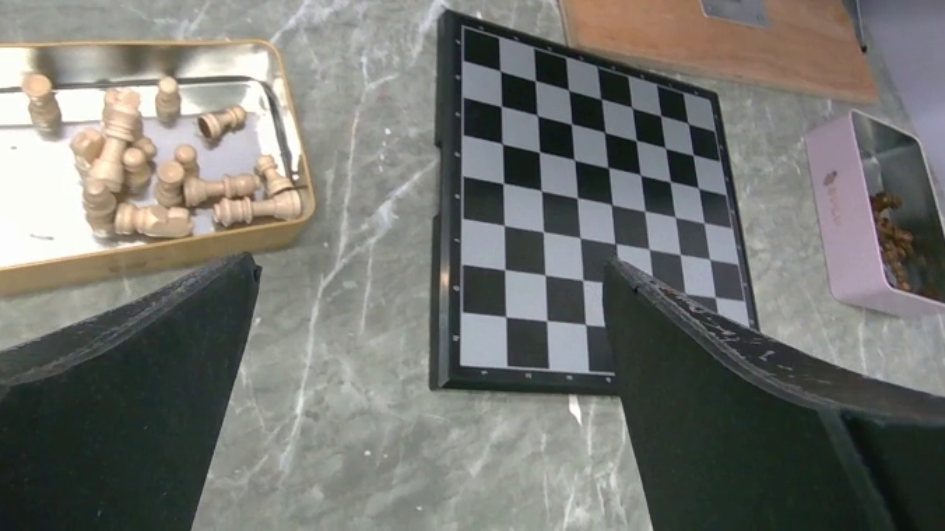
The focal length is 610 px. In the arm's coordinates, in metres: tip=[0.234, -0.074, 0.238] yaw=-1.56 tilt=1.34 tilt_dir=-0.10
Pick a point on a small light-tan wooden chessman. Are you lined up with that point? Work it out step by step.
Small light-tan wooden chessman: at (39, 87)
Spot straight below the gripper: (271, 381)
Gap right in the image: about -0.142 m
Gap up in the image: about 0.134 m
Image right, in the arm's axes = (cos(yaw), sin(yaw)) = (cos(-1.56), sin(-1.56)) = (0.011, -1.000)
Image up, in the arm's axes = (-sin(yaw), cos(yaw)) = (1.000, 0.011)
Move = gap right * image right + gap up * image up = -0.142 * (0.011, -1.000) + 0.134 * (1.000, 0.011) = (0.132, 0.143) m
New position = tip + move = (0.234, -0.074) + (0.132, 0.143) = (0.366, 0.069) m
Length of the move = sqrt(0.132^2 + 0.143^2) = 0.195 m
Lined up (within 0.02 m)? 0.195 >= 0.02, so no
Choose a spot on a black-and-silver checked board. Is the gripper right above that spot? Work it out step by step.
Black-and-silver checked board: at (586, 180)
Spot straight below the gripper: (271, 381)
Gap right in the image: about 0.212 m
Gap up in the image: about 0.159 m
Image right, in the arm's axes = (cos(yaw), sin(yaw)) = (cos(-1.56), sin(-1.56)) = (0.011, -1.000)
Image up, in the arm's axes = (-sin(yaw), cos(yaw)) = (1.000, 0.011)
Move = gap right * image right + gap up * image up = 0.212 * (0.011, -1.000) + 0.159 * (1.000, 0.011) = (0.161, -0.210) m
New position = tip + move = (0.234, -0.074) + (0.161, -0.210) = (0.395, -0.284) m
Length of the move = sqrt(0.161^2 + (-0.210)^2) = 0.265 m
Lined up (within 0.02 m)? 0.265 >= 0.02, so no
